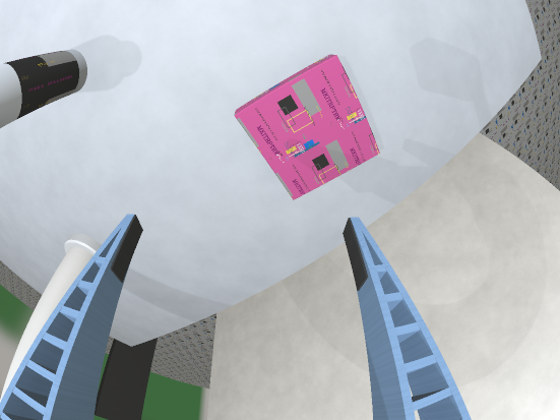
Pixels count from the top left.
- end effector advance needed to reach the bottle (mm): 50
- gripper nearer the surface at (249, 69) vs the surface at (332, 207): surface at (249, 69)
- nearer to end effector the box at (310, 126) vs the surface at (246, 182): box
